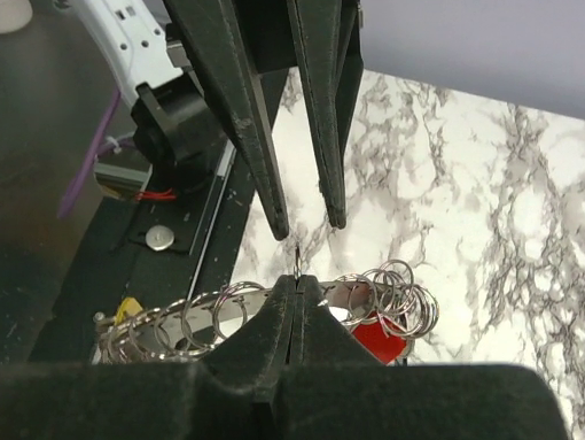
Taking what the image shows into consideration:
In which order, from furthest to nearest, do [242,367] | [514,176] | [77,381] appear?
1. [514,176]
2. [242,367]
3. [77,381]

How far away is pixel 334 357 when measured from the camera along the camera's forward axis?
0.08m

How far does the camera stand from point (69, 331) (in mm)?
445

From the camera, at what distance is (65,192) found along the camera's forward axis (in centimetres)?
51.6

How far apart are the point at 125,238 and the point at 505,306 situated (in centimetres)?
43.1

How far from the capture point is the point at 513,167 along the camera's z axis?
1.977ft

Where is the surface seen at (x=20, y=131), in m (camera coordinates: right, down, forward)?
(-0.326, -0.106, 0.555)

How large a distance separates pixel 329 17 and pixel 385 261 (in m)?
0.41

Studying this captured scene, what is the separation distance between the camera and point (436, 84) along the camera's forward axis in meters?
0.71

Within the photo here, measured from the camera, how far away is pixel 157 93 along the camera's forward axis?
41.3 cm

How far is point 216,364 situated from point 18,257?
481mm

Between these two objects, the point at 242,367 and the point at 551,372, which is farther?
the point at 551,372

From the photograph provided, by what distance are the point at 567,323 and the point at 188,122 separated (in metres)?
0.47

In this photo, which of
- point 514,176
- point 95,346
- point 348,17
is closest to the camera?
point 348,17

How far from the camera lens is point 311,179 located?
1.843 ft

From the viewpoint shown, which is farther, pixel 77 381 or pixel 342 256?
pixel 342 256

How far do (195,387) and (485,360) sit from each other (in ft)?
1.63

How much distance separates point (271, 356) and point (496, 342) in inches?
18.40

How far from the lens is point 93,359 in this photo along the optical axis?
0.43m

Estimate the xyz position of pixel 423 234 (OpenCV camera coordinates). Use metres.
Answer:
(0.159, 0.018, 0.536)

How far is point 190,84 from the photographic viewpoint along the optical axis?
425mm

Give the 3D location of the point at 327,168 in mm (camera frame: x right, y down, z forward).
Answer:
(11, -15, 135)
